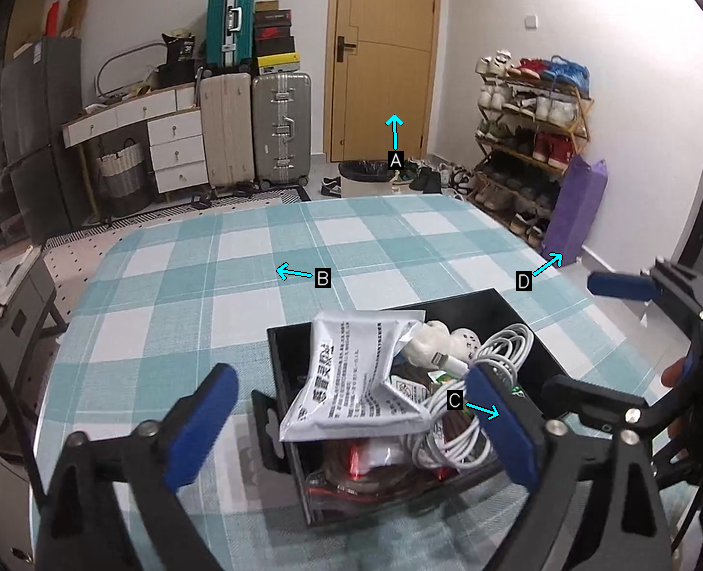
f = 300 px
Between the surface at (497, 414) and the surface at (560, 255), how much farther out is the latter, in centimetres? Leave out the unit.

107.4

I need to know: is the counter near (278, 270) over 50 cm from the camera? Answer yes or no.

no

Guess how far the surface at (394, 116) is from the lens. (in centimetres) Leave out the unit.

212.3

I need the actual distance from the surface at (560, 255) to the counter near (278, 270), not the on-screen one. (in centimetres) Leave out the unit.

135.2

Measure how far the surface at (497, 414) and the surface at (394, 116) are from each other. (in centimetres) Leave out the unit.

251.0

